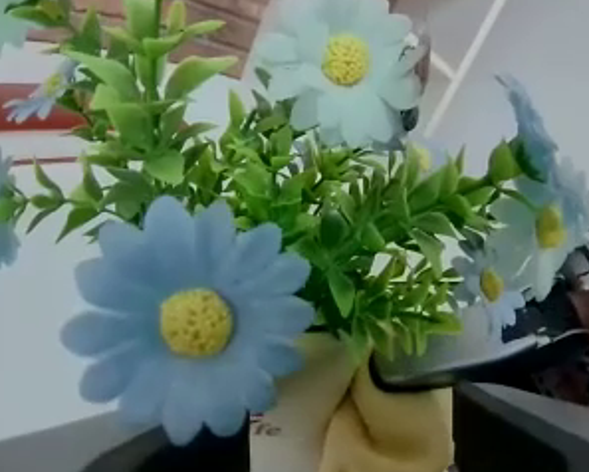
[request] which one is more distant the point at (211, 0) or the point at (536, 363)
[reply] the point at (211, 0)
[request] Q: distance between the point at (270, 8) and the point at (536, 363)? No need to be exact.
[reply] 59 centimetres
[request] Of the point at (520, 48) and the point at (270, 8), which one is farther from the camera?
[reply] the point at (520, 48)
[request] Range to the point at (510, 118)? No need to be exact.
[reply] 64 centimetres
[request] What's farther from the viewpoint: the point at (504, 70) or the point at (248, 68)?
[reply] the point at (504, 70)
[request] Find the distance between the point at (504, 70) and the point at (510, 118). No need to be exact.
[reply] 14 centimetres
